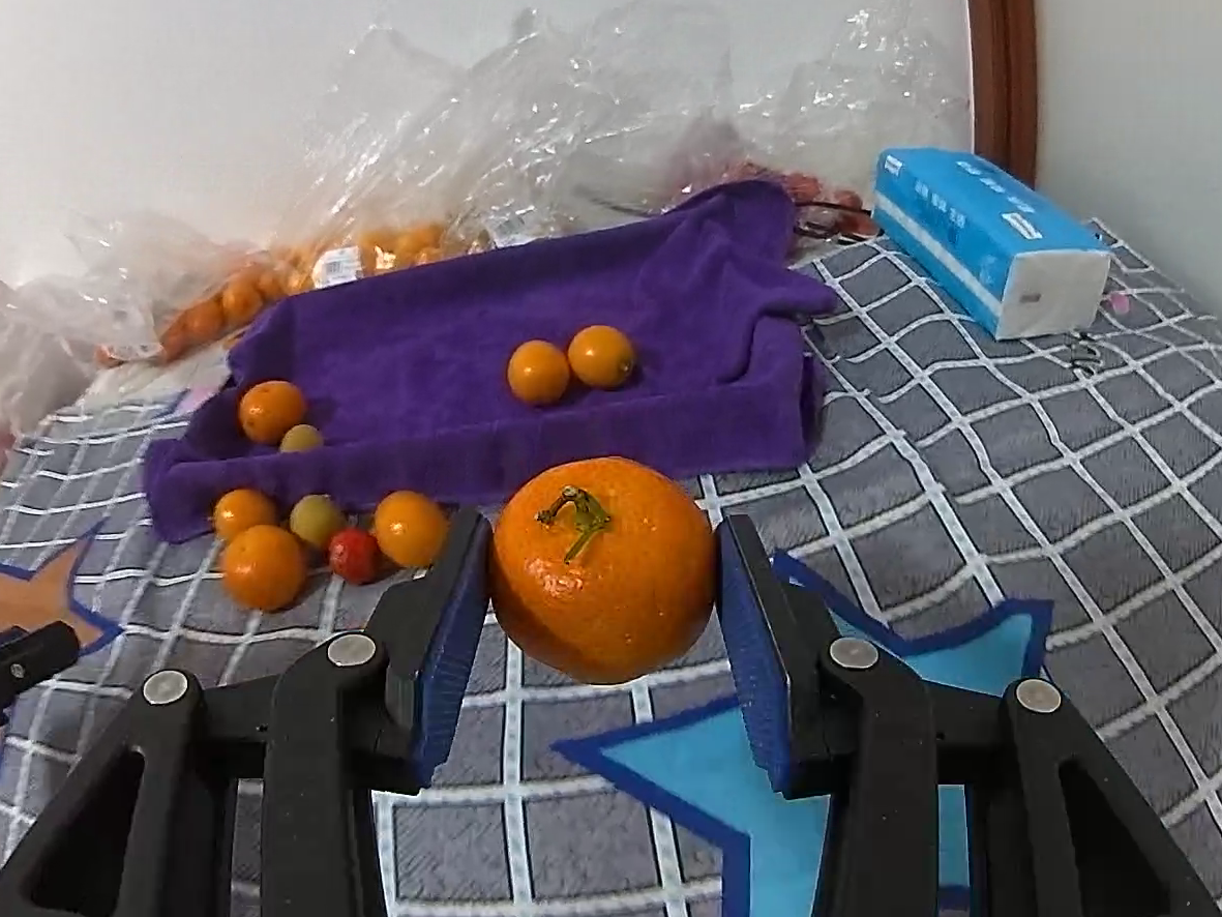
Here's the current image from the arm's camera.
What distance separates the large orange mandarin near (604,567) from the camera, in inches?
About 3.8 in
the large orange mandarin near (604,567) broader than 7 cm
No
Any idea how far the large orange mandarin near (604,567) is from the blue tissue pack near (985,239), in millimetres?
About 295 mm
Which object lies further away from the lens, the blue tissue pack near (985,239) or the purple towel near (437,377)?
The purple towel
